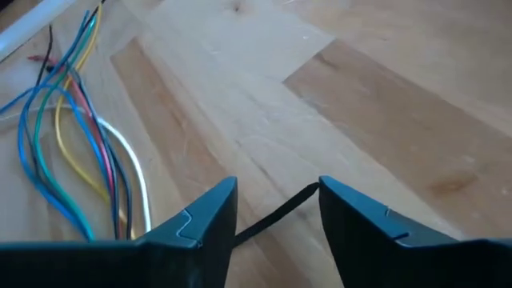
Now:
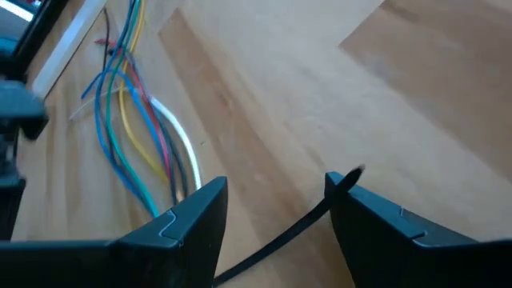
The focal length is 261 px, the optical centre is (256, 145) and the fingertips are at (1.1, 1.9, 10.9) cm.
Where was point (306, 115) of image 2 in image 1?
[254, 134]
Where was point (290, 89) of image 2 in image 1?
[241, 113]
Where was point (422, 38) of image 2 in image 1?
[345, 85]
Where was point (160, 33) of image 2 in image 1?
[113, 57]
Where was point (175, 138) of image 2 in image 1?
[121, 156]
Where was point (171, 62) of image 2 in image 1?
[123, 84]
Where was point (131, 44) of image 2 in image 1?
[77, 63]
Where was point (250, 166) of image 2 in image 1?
[200, 180]
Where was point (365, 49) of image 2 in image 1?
[302, 87]
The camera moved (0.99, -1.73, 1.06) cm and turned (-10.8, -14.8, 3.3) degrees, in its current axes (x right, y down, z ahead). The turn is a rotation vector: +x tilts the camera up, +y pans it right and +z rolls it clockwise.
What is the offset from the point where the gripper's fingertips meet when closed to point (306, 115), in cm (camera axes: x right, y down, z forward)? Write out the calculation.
In image 1: (254, 134)
Lens distortion: small
Without the rotation = (254, 134) rotated by (10.8, 14.8, -3.3) degrees = (322, 80)
Disparity in y = 80 - 115 = -35 px
Pixels from centre = 80 - 145 = -65 px
Depth = (focal length * move down - pixels from centre * move ahead) / disparity = (261 * (-1.73) - (-65) * 1.06) / (-35) = (-451.53 - (-68.9)) / (-35) = -382.63 / (-35) = 10.9 cm
Right of the camera = (x - centre x) * depth / focal length = (306 - 256) * 10.9 / 261 = 2.1 cm
Down from the camera = (y - centre y) * depth / focal length = (115 - 145) * 10.9 / 261 = -1.3 cm
From the fingertips = (right, down, depth) - fingertips = (2.1, -1.3, 10.9) - (1.1, 1.9, 10.9) = (1.0, -3.2, 0.0) cm
If I closed now, would that point be between the fingertips? no
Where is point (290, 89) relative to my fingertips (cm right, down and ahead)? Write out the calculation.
In image 1: (241, 113)
Lens distortion: small
Without the rotation = (241, 113) rotated by (10.8, 14.8, -3.3) degrees = (307, 59)
Disparity in y = 59 - 89 = -30 px
Pixels from centre = 59 - 145 = -86 px
Depth = (focal length * move down - pixels from centre * move ahead) / disparity = (261 * (-1.73) - (-86) * 1.06) / (-30) = (-451.53 - (-91.16)) / (-30) = -360.37 / (-30) = 12.0 cm
Right of the camera = (x - centre x) * depth / focal length = (290 - 256) * 12.0 / 261 = 1.6 cm
Down from the camera = (y - centre y) * depth / focal length = (89 - 145) * 12.0 / 261 = -2.6 cm
From the fingertips = (right, down, depth) - fingertips = (1.6, -2.6, 12.0) - (1.1, 1.9, 10.9) = (0.5, -4.5, 1.1) cm
If I closed now, would that point be between the fingertips? no
